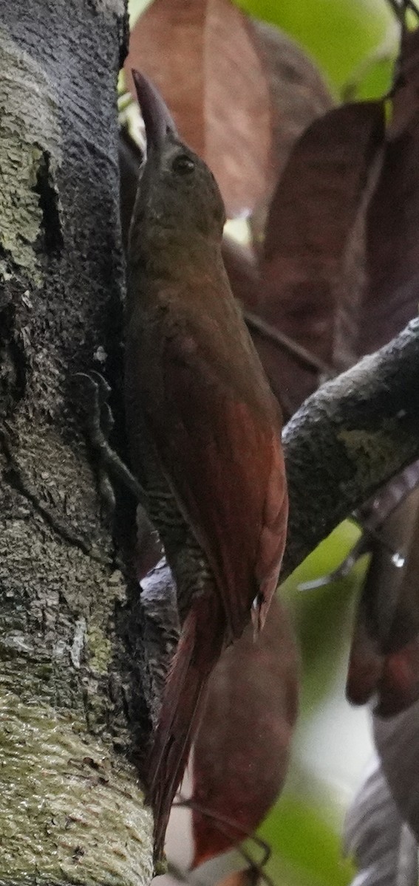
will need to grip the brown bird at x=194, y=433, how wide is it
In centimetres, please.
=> 4.6
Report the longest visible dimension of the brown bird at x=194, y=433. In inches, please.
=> 9.4
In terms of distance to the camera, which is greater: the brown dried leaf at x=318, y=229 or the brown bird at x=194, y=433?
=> brown dried leaf
